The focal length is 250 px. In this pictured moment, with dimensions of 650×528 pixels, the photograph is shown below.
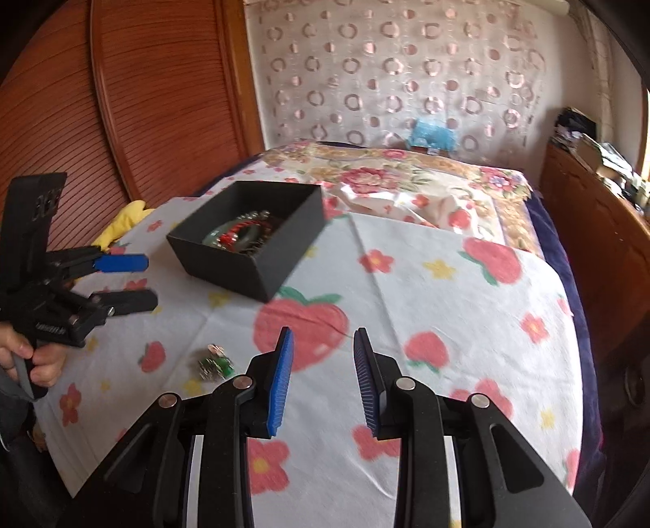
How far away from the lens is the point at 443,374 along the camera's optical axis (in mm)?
157

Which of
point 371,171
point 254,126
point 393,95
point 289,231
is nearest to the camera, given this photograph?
point 289,231

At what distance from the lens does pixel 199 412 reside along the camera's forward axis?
0.067m

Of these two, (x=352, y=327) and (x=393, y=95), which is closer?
(x=352, y=327)

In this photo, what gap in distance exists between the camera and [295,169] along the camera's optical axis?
3.671 ft

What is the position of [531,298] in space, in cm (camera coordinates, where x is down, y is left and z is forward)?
(2.5, -21.2, 19.0)

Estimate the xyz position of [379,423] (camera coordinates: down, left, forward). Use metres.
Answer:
(0.046, -0.017, 0.067)

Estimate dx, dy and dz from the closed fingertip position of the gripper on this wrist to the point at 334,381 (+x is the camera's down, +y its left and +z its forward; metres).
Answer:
(0.039, -0.006, 0.036)

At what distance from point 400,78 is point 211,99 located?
134.4cm

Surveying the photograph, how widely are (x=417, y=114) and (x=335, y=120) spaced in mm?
668

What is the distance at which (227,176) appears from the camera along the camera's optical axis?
1022mm

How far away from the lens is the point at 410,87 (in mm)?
1394

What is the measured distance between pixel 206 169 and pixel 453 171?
3.918 feet

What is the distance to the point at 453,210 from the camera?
62.0 centimetres

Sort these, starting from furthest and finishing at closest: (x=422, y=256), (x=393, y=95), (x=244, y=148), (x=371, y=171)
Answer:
(x=393, y=95), (x=244, y=148), (x=371, y=171), (x=422, y=256)

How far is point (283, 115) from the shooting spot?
74.46 inches

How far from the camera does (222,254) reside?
0.639 ft

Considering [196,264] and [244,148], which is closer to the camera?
[196,264]

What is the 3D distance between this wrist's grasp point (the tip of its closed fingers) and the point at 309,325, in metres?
0.074

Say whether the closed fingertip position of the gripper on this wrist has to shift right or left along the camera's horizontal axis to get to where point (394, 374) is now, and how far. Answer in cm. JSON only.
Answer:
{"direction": "right", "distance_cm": 2.5}

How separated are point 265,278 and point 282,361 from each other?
11.8 centimetres

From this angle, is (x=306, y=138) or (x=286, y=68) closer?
(x=286, y=68)

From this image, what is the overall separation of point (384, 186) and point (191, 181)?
859 mm

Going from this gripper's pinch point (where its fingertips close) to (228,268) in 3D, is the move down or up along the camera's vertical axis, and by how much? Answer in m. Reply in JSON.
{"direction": "up", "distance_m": 0.041}

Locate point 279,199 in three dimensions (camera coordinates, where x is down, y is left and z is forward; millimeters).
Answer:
(-90, 53, 290)

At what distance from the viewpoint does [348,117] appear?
173.7cm

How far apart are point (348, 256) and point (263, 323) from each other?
11.0 cm
